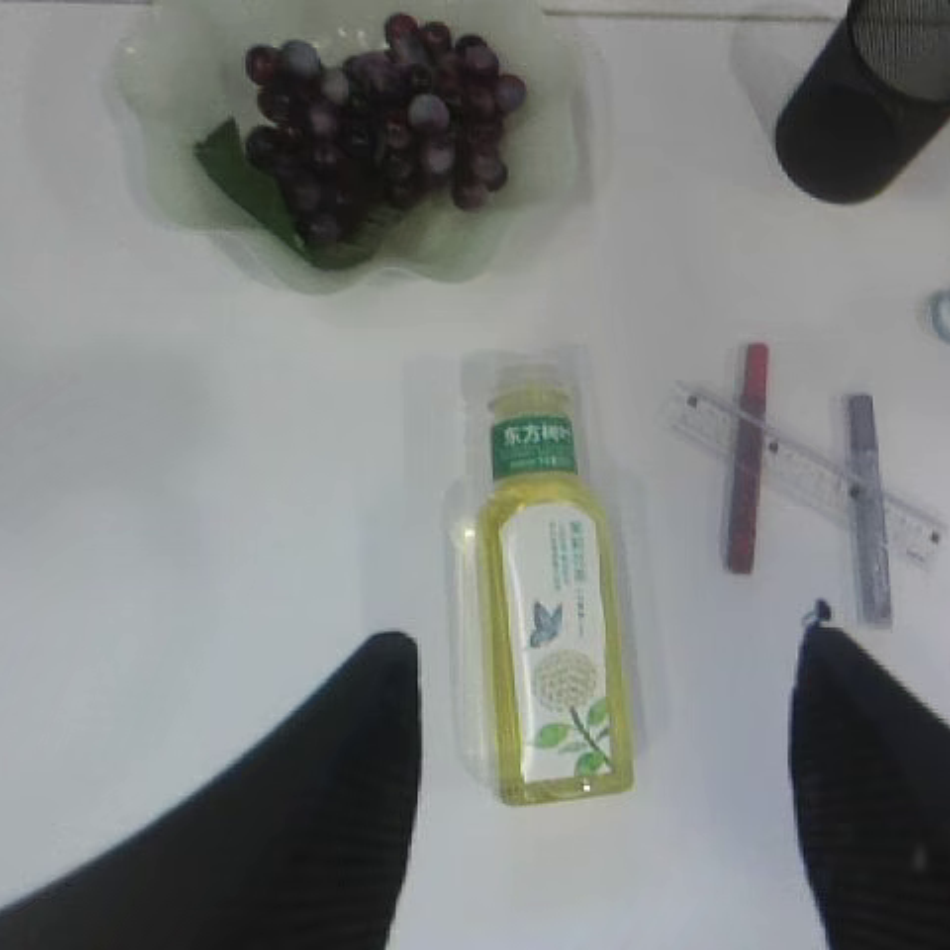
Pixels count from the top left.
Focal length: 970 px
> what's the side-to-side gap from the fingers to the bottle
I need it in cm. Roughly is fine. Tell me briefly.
2 cm left, approximately.
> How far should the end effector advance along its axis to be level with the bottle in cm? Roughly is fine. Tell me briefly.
About 27 cm along the axis.
